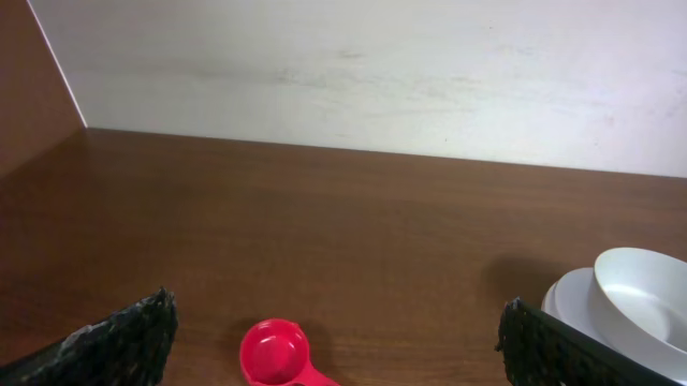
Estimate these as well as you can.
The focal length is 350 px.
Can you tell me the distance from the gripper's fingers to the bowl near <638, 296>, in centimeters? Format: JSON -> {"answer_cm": 39.5}
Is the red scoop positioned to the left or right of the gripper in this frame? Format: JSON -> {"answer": "left"}
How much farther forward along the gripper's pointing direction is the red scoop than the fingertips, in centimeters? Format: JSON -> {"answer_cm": 15.1}
